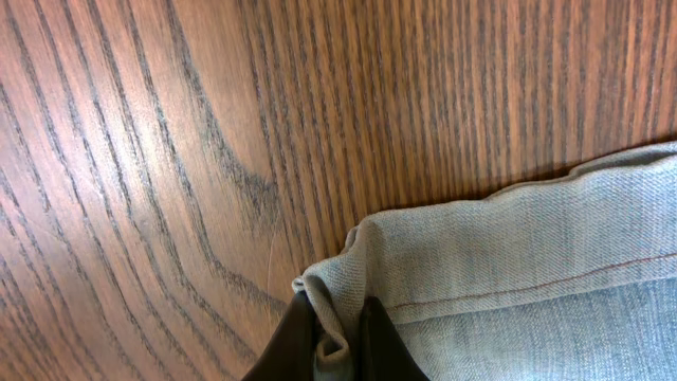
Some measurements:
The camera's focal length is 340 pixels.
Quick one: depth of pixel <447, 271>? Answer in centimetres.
roughly 9.3 centimetres
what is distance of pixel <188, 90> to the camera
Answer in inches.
roughly 3.3 inches
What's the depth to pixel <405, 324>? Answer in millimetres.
roughly 98 millimetres
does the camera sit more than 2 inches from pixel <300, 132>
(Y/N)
Y
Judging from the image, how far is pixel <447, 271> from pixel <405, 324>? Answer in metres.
roughly 0.020 metres
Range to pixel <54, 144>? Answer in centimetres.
roughly 8.7 centimetres
